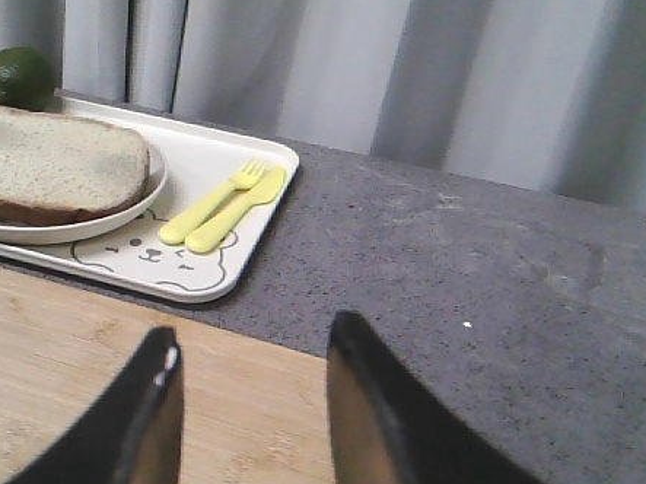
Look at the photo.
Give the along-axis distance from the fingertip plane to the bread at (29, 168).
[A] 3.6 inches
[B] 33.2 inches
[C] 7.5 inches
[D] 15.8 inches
D
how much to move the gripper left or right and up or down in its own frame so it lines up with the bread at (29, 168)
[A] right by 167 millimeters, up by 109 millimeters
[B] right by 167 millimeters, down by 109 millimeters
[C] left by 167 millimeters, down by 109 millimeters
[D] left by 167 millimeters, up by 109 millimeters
C
